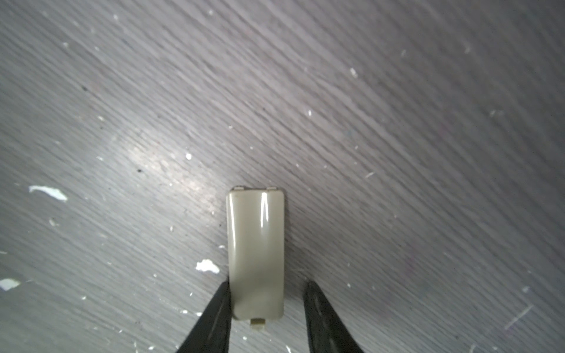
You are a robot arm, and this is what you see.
(1) What is the true length of the small glossy beige-grey battery cover near x=256, y=207, not its size in pixels?
a. 2.3 inches
b. 4.3 inches
Solution: a.
(2) What's the range from the camera to the small glossy beige-grey battery cover near x=256, y=207?
a. 1.4 inches
b. 3.1 inches
c. 2.1 inches
Solution: b.
(3) Measure the width of the small glossy beige-grey battery cover near x=256, y=207 from the image. Answer in inches.
Solution: 0.9 inches
